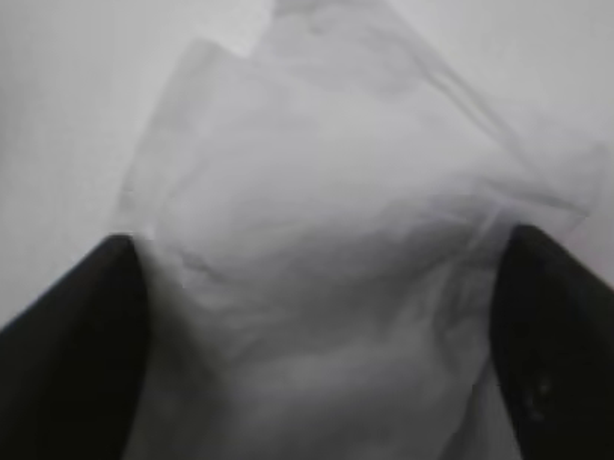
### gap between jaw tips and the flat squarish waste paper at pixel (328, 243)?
11 millimeters

